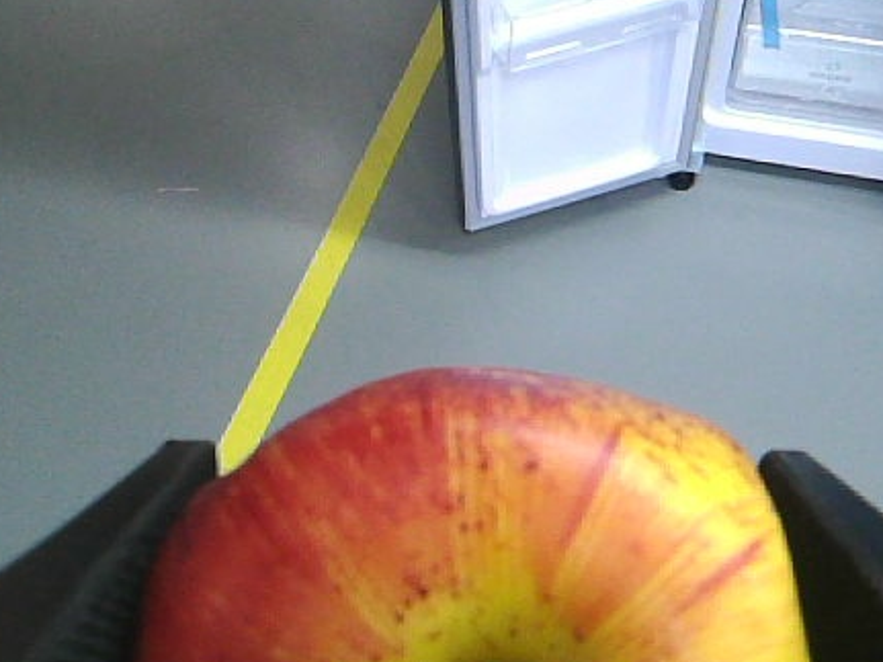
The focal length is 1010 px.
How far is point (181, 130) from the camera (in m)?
1.817
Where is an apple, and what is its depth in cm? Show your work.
Position in the image: (474, 581)
Opposite edges: (150, 580), (791, 580)
Apparent span = 791 - 150 = 641 px
Real span ≈ 6.0 cm
Distance from the camera = focal length * real span / apparent span = 1010 * 6.0 / 641 = 9.5 cm
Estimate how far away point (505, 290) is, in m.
1.547
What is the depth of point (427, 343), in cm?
149.0
